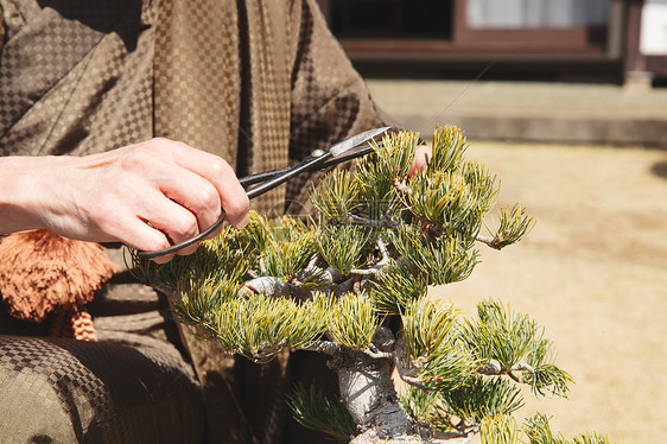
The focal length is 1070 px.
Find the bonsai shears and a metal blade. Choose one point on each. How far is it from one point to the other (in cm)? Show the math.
Bonsai shears: pixel (283, 177), depth ≈ 68.9 cm
Metal blade: pixel (355, 140), depth ≈ 71.9 cm
Offset in the image plane ≈ 5.4 cm
Depth offset = 71.9 − 68.9 = 3.0 cm
Straight-line distance = √(offset in the image plane² + depth offset²) = √(5.4² + 3.0²) = 6.2 cm
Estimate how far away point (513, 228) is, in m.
0.68
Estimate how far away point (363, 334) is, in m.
0.67
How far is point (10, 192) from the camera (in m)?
0.70
